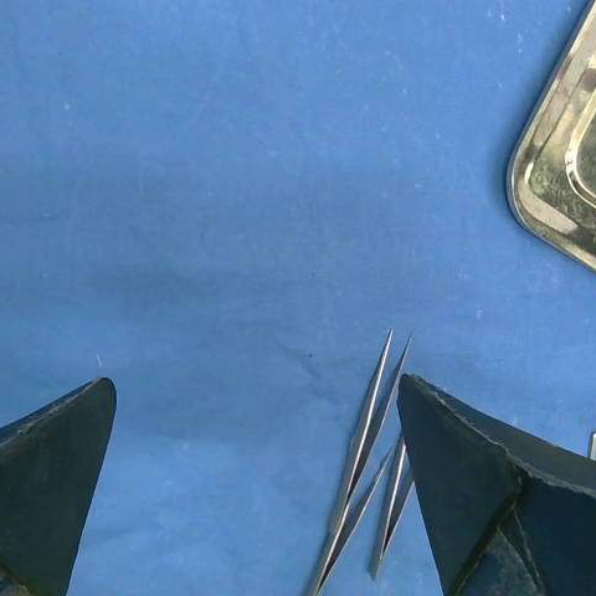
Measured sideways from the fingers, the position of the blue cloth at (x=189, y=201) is 3.5 cm to the left.
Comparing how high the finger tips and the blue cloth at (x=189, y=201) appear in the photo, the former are lower.
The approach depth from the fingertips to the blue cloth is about 10.5 cm.
